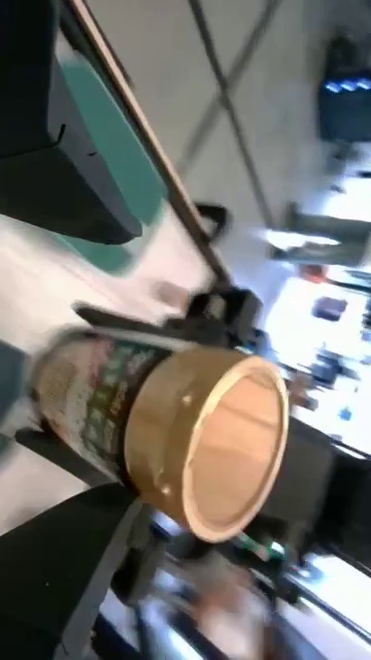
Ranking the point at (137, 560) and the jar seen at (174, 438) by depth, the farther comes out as the point at (137, 560).
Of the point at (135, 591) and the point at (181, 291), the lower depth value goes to the point at (135, 591).
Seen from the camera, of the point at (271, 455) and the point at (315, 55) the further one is the point at (315, 55).
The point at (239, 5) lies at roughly seventy-one inches from the camera.
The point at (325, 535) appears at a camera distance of eight inches.
